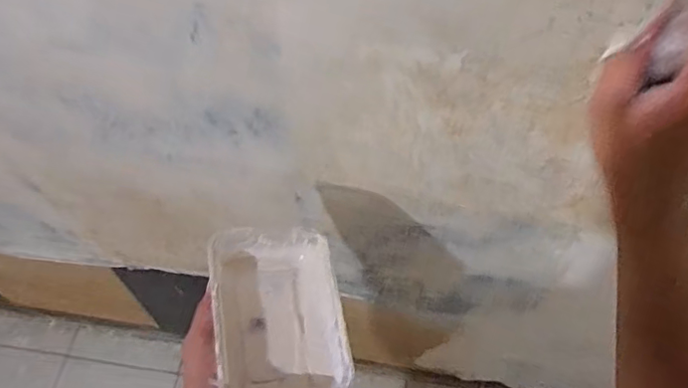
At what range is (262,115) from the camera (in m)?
0.63

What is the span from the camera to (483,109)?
55.3 cm

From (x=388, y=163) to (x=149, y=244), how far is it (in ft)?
1.76

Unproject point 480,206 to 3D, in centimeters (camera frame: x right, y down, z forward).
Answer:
(17.6, 1.6, 71.3)

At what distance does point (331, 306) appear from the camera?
0.54 meters

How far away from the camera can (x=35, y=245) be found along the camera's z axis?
40.70 inches

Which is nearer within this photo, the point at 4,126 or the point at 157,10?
the point at 157,10

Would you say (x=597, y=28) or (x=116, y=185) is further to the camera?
(x=116, y=185)

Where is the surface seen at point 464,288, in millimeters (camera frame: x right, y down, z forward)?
(205, 159, 942)

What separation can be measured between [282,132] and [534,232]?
0.36 meters

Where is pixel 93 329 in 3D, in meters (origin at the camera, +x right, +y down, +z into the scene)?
(-0.640, 0.349, 1.484)

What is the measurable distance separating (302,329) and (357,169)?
21.8 centimetres

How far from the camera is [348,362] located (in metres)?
0.50

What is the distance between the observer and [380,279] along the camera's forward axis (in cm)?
96.8

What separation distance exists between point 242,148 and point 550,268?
477 mm

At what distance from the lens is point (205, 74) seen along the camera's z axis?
58.8 centimetres

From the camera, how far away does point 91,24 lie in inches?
22.13

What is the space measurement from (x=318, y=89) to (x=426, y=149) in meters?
0.14

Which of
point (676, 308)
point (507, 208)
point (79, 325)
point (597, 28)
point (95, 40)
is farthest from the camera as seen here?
point (79, 325)

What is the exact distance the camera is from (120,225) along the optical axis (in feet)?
3.14

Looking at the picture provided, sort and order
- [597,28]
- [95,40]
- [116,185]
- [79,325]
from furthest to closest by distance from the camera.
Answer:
[79,325]
[116,185]
[95,40]
[597,28]

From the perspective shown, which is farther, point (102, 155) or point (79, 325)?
point (79, 325)

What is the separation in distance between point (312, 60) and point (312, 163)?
0.587 ft
